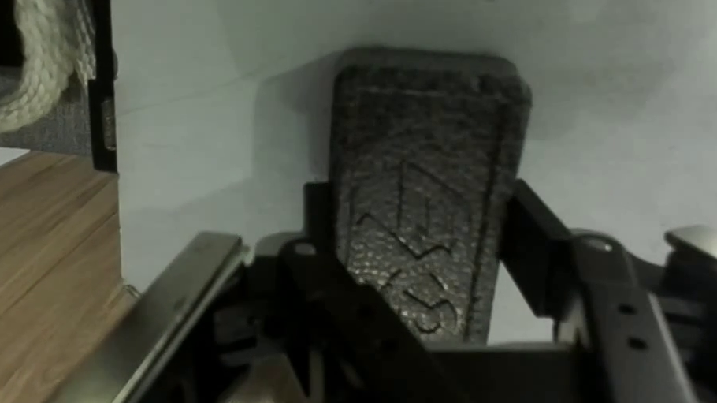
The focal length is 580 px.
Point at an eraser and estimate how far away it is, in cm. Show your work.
Location: (424, 117)
Edge pixels: (331, 189), (507, 202)
Size in the image = √((507 - 331)² + (202 - 189)²) = 176 px
Real size ≈ 4.8 cm
Depth = focal length × real size / size in the image = 580 × 4.8 / 176 = 15.8 cm
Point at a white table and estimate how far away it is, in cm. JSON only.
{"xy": [603, 8], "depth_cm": 16.0}
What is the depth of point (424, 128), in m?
0.154
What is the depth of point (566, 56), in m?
0.165
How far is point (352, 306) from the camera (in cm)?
9.6
